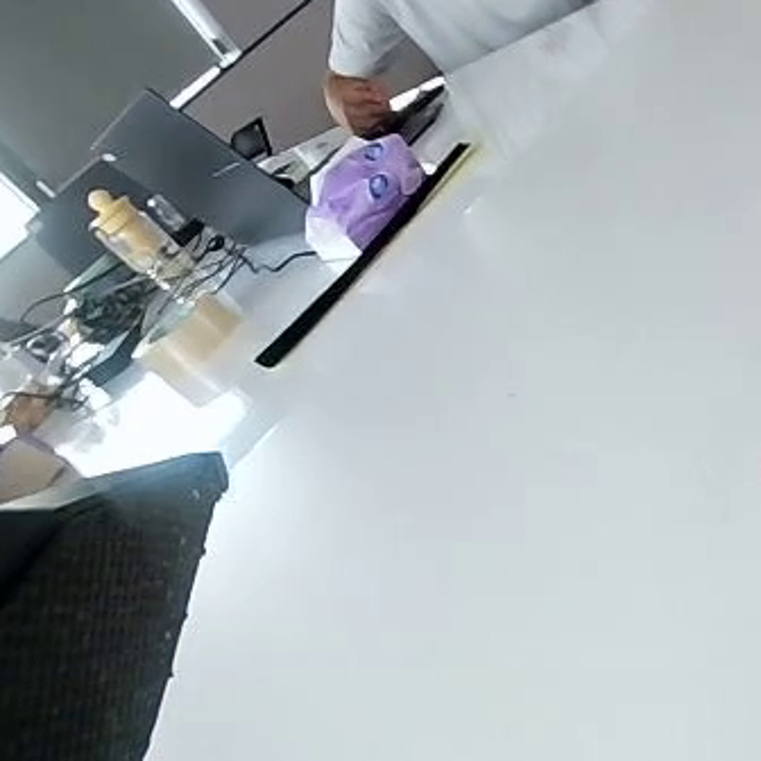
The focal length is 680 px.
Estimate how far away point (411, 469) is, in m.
0.367
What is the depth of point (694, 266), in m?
0.345
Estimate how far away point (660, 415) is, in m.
0.285
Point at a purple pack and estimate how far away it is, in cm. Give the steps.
Position in the image: (370, 184)
Edges: (315, 247), (404, 142)
Apparent span = √((404 − 315)² + (247 − 142)²) = 138 px
Real span ≈ 13.8 cm
Depth = focal length × real span / apparent span = 680 × 13.8 / 138 = 68.0 cm
